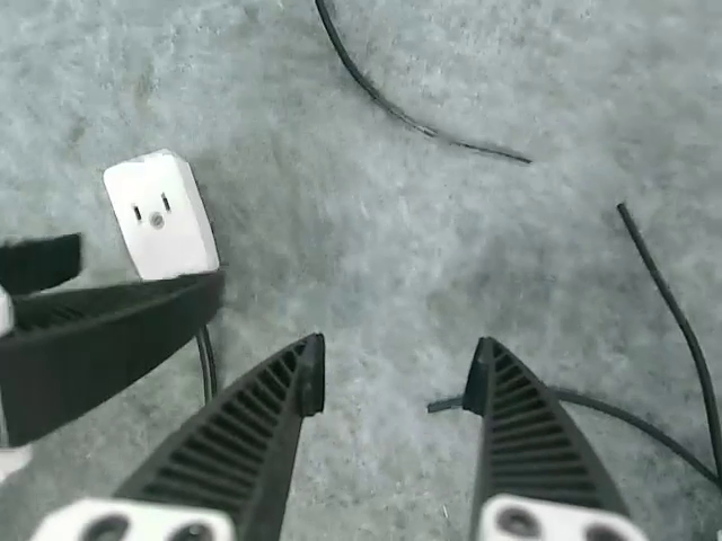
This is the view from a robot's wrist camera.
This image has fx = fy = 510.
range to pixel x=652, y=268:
20.7 cm
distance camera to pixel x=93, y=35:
22.5 cm
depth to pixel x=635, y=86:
21.7 cm
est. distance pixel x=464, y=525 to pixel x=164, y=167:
18.7 cm
